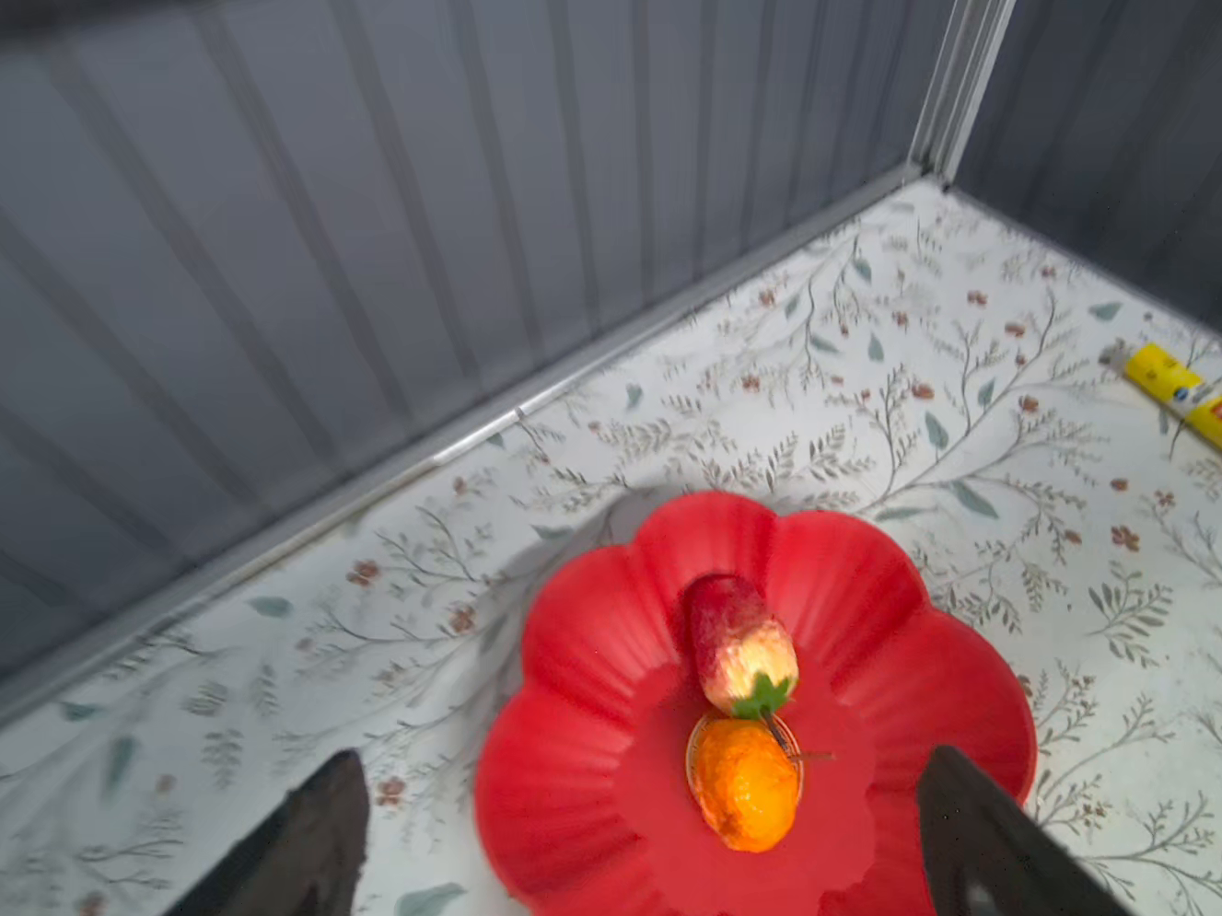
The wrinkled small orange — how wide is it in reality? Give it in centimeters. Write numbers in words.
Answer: Five centimetres.
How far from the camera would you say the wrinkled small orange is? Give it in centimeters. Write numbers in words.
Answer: Twenty-eight centimetres.
